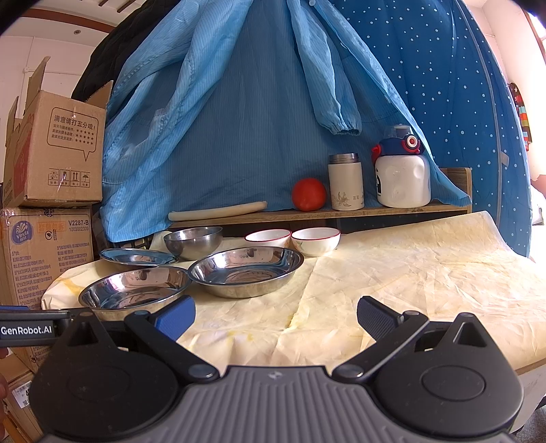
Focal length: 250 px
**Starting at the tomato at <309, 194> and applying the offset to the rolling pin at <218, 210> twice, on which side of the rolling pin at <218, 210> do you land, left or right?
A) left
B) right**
A

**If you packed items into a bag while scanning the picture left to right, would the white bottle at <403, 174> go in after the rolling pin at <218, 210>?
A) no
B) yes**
B

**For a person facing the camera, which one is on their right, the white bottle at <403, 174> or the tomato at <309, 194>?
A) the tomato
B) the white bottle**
A

